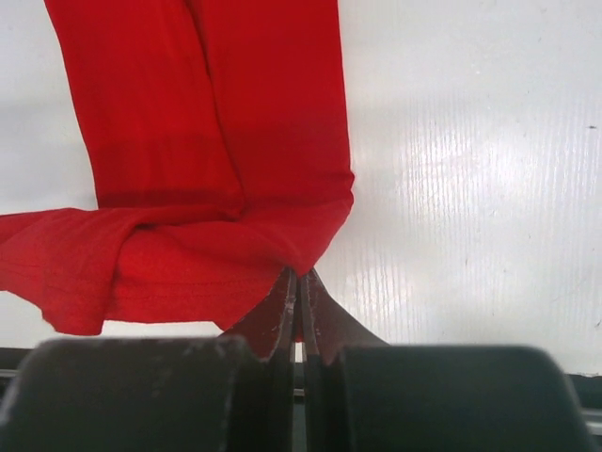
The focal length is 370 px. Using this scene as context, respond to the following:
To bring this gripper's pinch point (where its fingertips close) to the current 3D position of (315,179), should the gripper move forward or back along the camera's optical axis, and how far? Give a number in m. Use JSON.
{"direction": "forward", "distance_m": 0.129}

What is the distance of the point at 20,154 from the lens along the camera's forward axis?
1.131ft

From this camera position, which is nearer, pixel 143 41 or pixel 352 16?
pixel 352 16

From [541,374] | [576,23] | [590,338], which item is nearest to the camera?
[541,374]

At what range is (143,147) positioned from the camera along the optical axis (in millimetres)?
310

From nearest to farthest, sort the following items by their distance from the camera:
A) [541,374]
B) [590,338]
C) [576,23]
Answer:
[541,374] → [576,23] → [590,338]

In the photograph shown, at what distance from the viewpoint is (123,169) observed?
316 mm

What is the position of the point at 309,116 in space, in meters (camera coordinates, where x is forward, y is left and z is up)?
(0.274, -0.008, 0.083)

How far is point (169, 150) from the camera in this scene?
12.15 inches

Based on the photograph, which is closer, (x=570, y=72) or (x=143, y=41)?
(x=570, y=72)

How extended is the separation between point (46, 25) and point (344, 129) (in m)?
0.280

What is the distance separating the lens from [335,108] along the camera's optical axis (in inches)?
10.70

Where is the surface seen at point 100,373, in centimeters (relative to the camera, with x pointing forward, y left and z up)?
(3.1, 1.7, -1.3)

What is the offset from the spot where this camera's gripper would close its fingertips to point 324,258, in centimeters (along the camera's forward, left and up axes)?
(15.1, -2.2, -0.8)

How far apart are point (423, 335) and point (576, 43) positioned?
0.230m

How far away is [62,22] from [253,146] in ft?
0.615

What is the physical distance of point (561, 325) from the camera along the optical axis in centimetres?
27.3

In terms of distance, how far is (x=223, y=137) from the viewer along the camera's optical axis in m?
0.299

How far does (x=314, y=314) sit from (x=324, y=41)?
23.2 cm

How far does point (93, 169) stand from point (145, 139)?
59 millimetres

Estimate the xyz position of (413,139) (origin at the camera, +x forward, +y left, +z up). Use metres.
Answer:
(0.269, -0.084, 0.064)

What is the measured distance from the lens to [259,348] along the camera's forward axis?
71 mm

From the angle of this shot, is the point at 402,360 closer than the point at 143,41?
Yes

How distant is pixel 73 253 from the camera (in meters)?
0.211

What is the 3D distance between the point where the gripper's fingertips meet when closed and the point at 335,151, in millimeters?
149

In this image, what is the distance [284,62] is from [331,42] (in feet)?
0.121

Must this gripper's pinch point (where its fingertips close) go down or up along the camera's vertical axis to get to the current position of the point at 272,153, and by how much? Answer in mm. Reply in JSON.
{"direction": "up", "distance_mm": 74}
